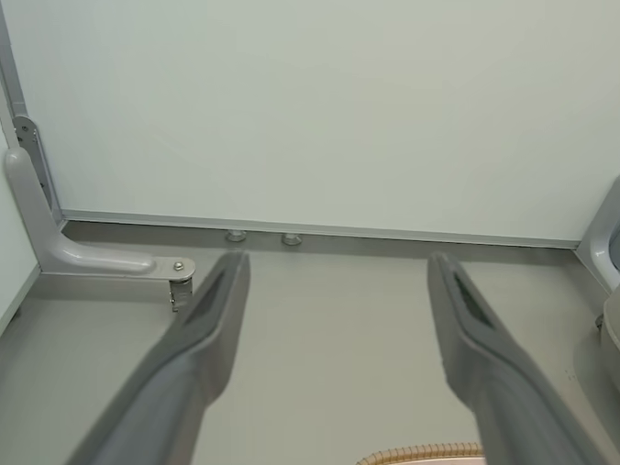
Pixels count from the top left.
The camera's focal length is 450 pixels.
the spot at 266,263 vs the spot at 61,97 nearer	The spot at 61,97
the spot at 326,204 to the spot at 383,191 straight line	9.7 centimeters
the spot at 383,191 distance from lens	74.5 centimeters
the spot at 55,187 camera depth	70.3 centimeters
